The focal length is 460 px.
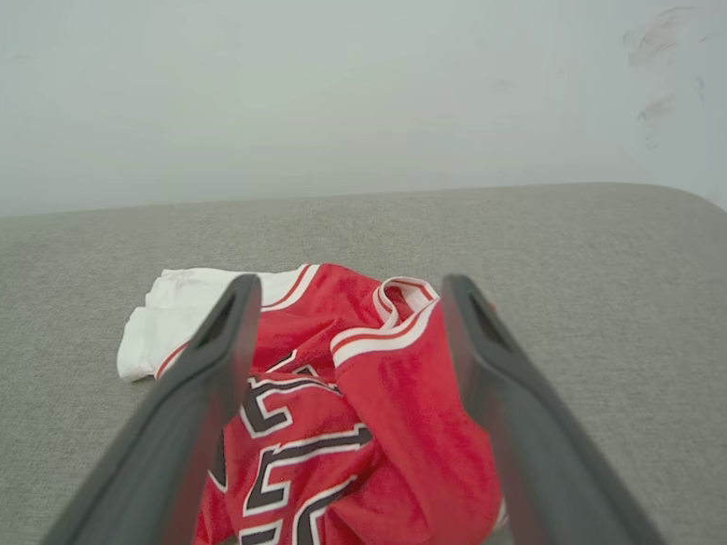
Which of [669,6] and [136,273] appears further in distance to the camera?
[669,6]

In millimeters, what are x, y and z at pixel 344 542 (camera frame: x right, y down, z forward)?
(-8, 111, 188)

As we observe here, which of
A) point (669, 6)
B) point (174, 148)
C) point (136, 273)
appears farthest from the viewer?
point (174, 148)

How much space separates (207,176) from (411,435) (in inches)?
23.39

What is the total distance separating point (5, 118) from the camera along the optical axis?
64.5cm

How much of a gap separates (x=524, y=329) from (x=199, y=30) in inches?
21.32

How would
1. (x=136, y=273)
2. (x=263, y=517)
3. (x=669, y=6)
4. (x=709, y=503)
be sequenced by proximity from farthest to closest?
(x=669, y=6), (x=136, y=273), (x=709, y=503), (x=263, y=517)

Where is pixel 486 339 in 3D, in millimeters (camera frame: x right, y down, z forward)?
(23, 13, 88)

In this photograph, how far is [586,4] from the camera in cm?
54.0

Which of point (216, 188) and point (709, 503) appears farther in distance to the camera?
point (216, 188)

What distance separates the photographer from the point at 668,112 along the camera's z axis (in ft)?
1.999

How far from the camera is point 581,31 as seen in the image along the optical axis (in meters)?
0.556

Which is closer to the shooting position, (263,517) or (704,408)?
(263,517)

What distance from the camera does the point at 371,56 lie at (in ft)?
1.909

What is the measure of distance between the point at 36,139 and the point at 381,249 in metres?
0.608

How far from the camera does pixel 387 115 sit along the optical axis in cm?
62.4

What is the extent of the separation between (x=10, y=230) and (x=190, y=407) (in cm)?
57.2

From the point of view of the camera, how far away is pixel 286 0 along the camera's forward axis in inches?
21.57

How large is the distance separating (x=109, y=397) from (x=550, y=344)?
0.283 metres

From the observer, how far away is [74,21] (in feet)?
1.856

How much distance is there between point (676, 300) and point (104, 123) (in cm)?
72.1

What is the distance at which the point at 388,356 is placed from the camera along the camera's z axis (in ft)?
0.739

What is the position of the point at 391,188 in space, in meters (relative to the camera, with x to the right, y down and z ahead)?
(0.042, -0.127, 0.688)
